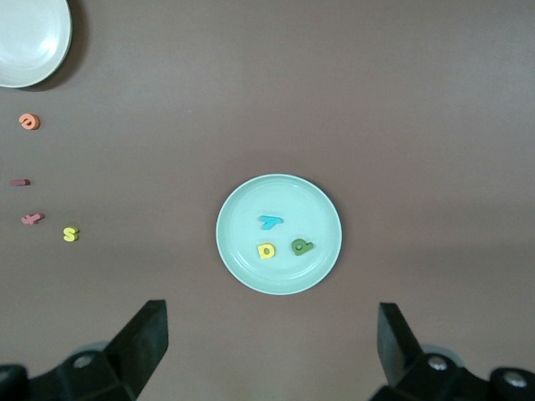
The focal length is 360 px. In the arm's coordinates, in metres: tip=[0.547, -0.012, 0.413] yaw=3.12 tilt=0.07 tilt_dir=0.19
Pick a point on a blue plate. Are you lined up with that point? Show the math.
Blue plate: pixel (280, 234)
Going straight down, the gripper lands at: (306, 185)
Offset right in the picture ≈ -0.044 m
Offset up in the picture ≈ -0.084 m
Picture right, in the arm's axes = (cos(yaw), sin(yaw)) = (cos(3.12), sin(3.12)) = (-1.000, 0.022)
Picture up, in the arm's axes = (-sin(yaw), cos(yaw)) = (-0.022, -1.000)
Move = offset right · picture right + offset up · picture up = -0.044 · (-1.000, 0.022) + (-0.084) · (-0.022, -1.000) = (0.046, 0.083) m
Target = tip + move = (0.547, -0.012) + (0.046, 0.083) = (0.593, 0.071) m
Length of the move = √(0.046² + 0.083²) = 0.095 m
Lined up (within 0.02 m)? 0.095 ≥ 0.02, so no
